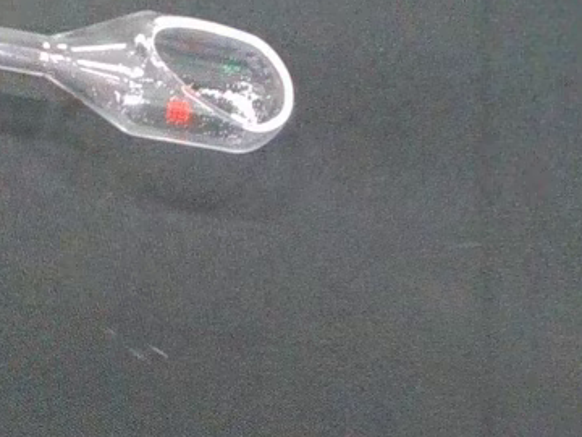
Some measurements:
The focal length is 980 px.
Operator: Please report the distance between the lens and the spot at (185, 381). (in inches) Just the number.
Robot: 10.6
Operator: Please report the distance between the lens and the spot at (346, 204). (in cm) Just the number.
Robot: 30.8
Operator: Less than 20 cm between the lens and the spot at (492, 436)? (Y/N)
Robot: N
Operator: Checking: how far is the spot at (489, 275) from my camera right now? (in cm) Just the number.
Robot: 30.8
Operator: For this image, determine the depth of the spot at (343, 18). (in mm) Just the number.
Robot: 341
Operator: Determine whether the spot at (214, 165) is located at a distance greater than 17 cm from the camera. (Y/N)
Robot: Y
